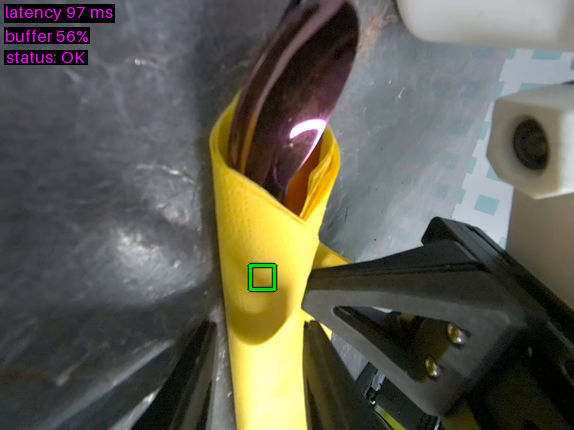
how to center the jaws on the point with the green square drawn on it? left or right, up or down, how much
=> You'd go 0.1 in to the right and 1.0 in up.
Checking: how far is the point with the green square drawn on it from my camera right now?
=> 3.3 in or so.
